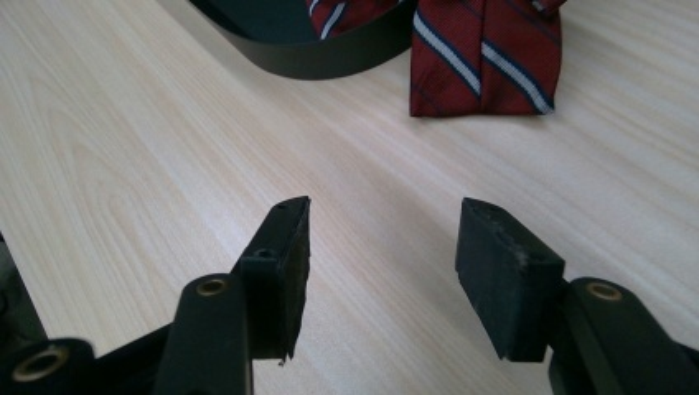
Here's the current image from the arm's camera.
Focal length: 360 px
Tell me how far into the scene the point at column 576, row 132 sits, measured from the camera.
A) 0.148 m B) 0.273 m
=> A)
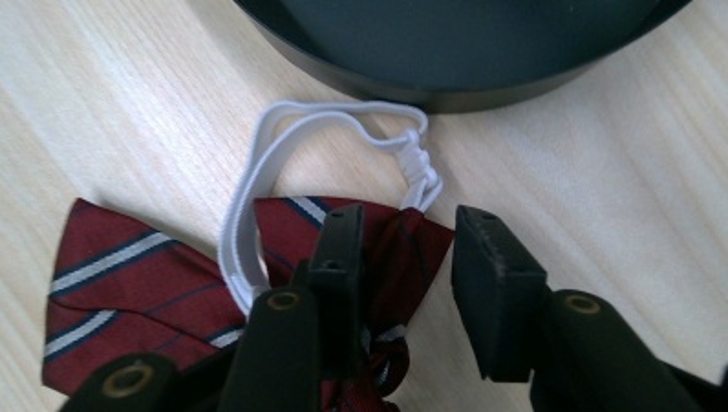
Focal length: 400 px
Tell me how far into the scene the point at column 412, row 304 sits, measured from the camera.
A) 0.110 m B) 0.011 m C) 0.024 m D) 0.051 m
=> A)
